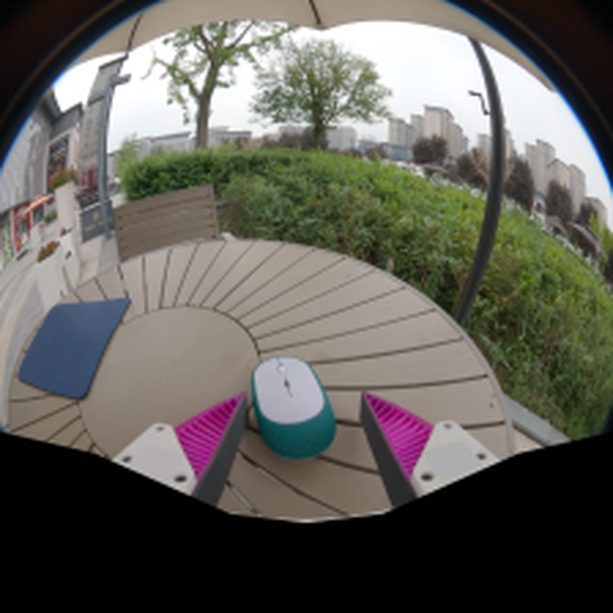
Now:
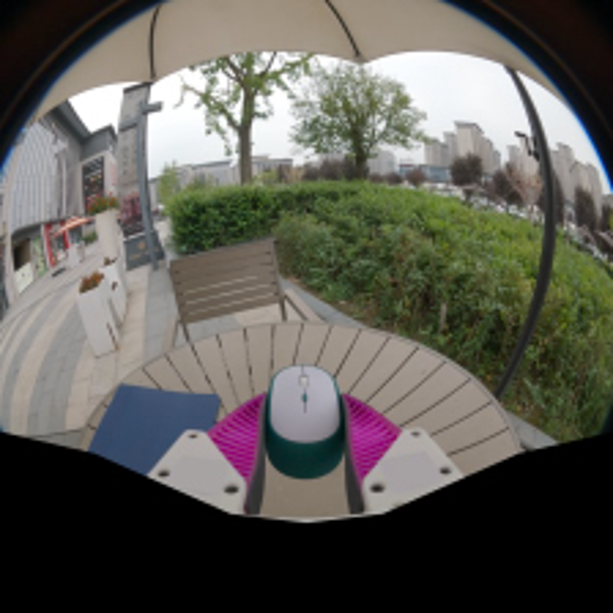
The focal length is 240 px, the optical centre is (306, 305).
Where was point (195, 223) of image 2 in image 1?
[147, 187]
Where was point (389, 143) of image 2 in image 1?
[351, 117]
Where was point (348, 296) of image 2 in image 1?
hidden
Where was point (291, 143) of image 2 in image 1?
[250, 113]
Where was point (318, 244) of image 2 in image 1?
[266, 204]
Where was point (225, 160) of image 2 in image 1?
[184, 131]
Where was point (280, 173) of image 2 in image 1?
[238, 145]
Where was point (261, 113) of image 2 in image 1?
[223, 82]
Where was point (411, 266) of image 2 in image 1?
[357, 223]
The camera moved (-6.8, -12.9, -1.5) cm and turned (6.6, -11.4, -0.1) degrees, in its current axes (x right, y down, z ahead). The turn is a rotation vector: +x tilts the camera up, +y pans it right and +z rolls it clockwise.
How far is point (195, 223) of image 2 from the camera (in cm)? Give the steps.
Same point in image 1: (147, 187)
Lens distortion: too large to triangulate
Depth ≈ 277.9 cm
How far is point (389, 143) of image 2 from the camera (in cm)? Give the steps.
Same point in image 1: (351, 117)
Lens distortion: too large to triangulate
Depth ≈ 450.2 cm
